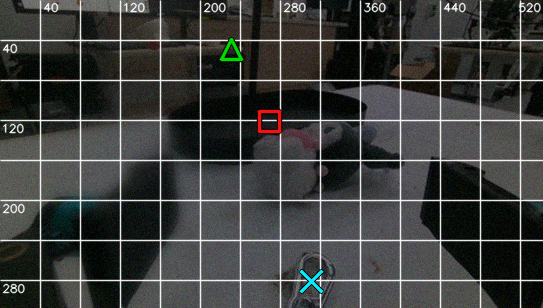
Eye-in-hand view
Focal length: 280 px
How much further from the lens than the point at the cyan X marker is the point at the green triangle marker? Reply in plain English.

Around 151.5 cm deeper.

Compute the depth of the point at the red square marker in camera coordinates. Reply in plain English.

It's about 41.8 cm away.

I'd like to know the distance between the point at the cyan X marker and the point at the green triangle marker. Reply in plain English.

Roughly 169.1 cm.

